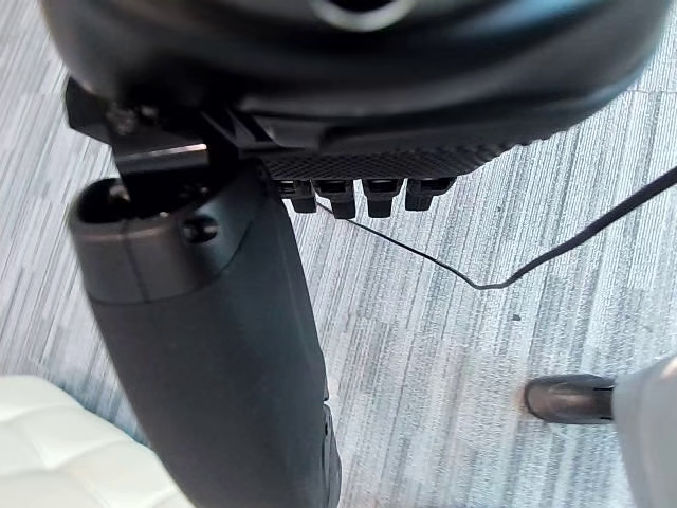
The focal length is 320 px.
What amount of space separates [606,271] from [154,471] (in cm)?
87.8

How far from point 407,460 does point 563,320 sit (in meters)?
0.35

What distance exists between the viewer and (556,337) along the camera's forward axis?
522mm

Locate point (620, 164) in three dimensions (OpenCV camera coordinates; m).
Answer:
(0.464, -0.159, 0.534)

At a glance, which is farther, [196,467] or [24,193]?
[24,193]

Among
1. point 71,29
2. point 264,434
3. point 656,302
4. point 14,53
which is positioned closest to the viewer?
point 71,29

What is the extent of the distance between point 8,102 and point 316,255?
4.879 ft

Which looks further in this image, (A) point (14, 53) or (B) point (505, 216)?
(A) point (14, 53)

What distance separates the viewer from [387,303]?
0.60 metres

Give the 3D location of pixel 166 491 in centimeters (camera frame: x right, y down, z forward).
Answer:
(-31.3, 40.8, 55.3)

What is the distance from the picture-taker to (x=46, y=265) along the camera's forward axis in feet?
3.05

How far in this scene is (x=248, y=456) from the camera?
0.06m

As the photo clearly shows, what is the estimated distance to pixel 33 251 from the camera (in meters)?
0.96

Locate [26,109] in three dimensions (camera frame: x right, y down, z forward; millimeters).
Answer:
(-1164, -545, 1131)

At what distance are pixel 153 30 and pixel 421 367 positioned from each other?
59.3cm

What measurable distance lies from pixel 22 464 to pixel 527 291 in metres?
0.88

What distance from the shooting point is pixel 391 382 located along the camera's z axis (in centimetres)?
57.5

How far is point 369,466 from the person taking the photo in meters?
0.56

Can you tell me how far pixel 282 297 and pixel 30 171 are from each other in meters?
1.46

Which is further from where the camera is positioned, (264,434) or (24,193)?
(24,193)

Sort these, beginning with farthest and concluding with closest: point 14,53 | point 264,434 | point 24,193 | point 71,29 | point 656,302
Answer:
point 14,53 > point 24,193 > point 656,302 > point 264,434 > point 71,29

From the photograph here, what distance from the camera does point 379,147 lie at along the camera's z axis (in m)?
0.06

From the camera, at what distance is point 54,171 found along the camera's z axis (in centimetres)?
99.9
